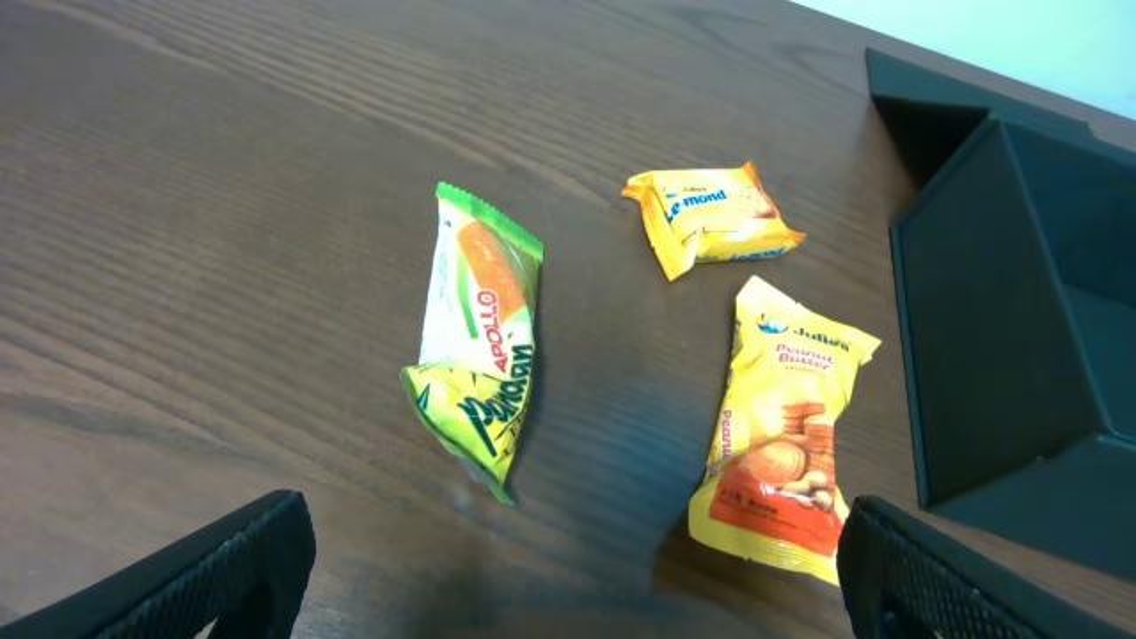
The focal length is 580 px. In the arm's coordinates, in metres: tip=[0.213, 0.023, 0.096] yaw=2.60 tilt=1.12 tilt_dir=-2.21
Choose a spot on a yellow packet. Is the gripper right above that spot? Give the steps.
Yellow packet: pixel (767, 503)
Spot straight below the gripper: (497, 632)
Error right in the image ~ 0.088 m
Error up in the image ~ 0.039 m
Image right, in the arm's axes = (cos(yaw), sin(yaw)) = (cos(2.60), sin(2.60)) = (-0.857, 0.516)
Image up, in the arm's axes = (-sin(yaw), cos(yaw)) = (-0.516, -0.857)
Move = error right * image right + error up * image up = 0.088 * (-0.857, 0.516) + 0.039 * (-0.516, -0.857) = (-0.096, 0.012) m
New position = tip + move = (0.213, 0.023) + (-0.096, 0.012) = (0.117, 0.035) m
Distance to move = sqrt((-0.096)**2 + 0.012**2) = 0.097 m
Lined up (within 0.02 m)? 0.097 >= 0.02, so no
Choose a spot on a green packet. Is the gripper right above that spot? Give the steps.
Green packet: pixel (467, 382)
Spot straight below the gripper: (497, 632)
Error right in the image ~ -0.019 m
Error up in the image ~ 0.070 m
Image right, in the arm's axes = (cos(yaw), sin(yaw)) = (cos(2.60), sin(2.60)) = (-0.857, 0.516)
Image up, in the arm's axes = (-sin(yaw), cos(yaw)) = (-0.516, -0.857)
Move = error right * image right + error up * image up = -0.019 * (-0.857, 0.516) + 0.070 * (-0.516, -0.857) = (-0.020, -0.070) m
New position = tip + move = (0.213, 0.023) + (-0.020, -0.070) = (0.193, -0.047) m
Distance to move = sqrt((-0.020)**2 + (-0.070)**2) = 0.073 m
Lined up (within 0.02 m)? 0.073 >= 0.02, so no
